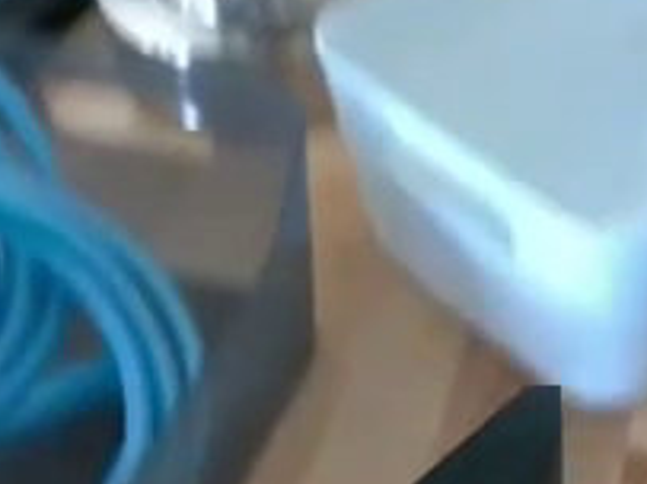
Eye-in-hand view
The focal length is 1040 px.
The spot at 412,342 is how far from the camera (centimetres)? 33.2
How far does the camera sit from the spot at 428,367 (centimetres)? 32.3
How far back from the lens is the spot at 68,370 (centimetres)? 30.5
The spot at 489,253 vs the spot at 639,27: is the first one nearer the camera? Write 1 for yes and 0 for no. 1
How far away does the spot at 371,183 sit from the point where this was shot (centimetres)? 34.1
Say the depth of the spot at 173,128. [centimetres] 43.1
Could you work out the distance between the spot at 489,253 and the spot at 371,183 (centimetres)? 6.0
Kindly provide the distance between the spot at 639,27 and the spot at 428,367. [centimetres] 17.8
